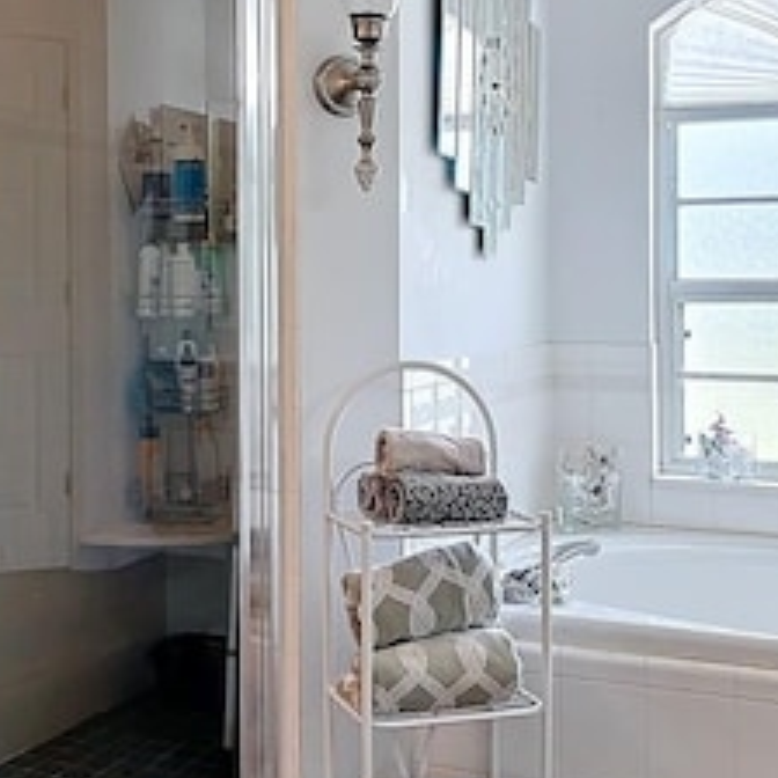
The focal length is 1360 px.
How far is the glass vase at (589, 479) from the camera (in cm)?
376.2
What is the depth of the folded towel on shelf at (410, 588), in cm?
256.4
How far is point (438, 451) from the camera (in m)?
2.566
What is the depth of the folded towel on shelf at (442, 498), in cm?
250.0
